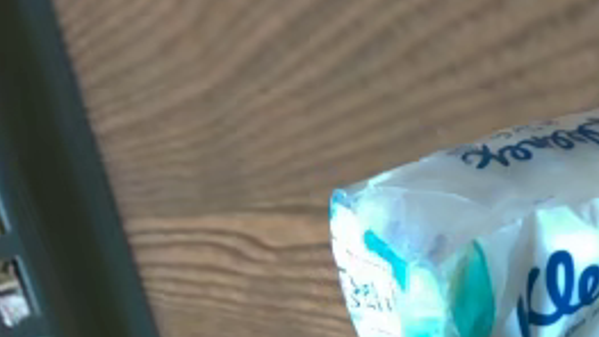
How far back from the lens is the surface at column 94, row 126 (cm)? 35.6
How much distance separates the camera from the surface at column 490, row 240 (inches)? 2.8
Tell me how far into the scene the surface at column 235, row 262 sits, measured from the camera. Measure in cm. 26.9
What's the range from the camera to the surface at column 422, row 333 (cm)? 7.4
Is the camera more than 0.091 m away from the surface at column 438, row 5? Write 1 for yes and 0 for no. 1
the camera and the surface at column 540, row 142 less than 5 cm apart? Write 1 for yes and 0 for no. 0
